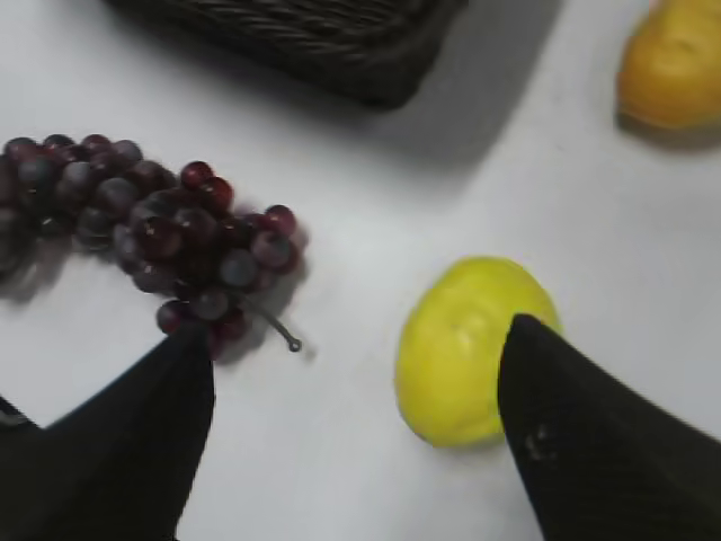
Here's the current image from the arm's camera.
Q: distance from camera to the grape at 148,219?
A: 233 millimeters
